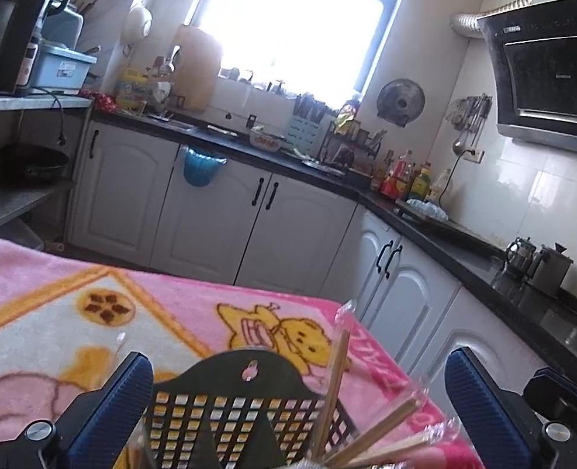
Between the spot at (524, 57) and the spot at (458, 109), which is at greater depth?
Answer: The spot at (458, 109).
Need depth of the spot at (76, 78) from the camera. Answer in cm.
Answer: 113.4 cm.
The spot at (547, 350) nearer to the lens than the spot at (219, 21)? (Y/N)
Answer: Y.
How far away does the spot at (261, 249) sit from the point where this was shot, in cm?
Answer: 161.8 cm.
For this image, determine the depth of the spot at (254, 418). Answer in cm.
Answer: 26.1 cm.
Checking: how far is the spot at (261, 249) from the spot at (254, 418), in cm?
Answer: 136.3 cm.
